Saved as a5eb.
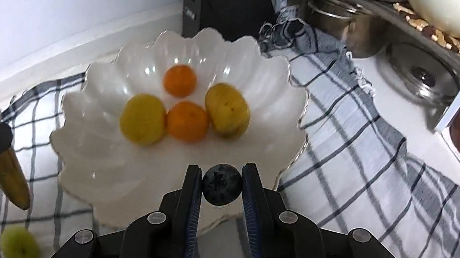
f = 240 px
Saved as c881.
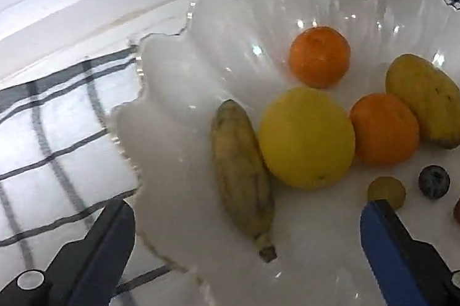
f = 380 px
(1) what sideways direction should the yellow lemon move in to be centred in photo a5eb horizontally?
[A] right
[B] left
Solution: A
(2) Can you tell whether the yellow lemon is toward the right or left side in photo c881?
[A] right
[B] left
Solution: A
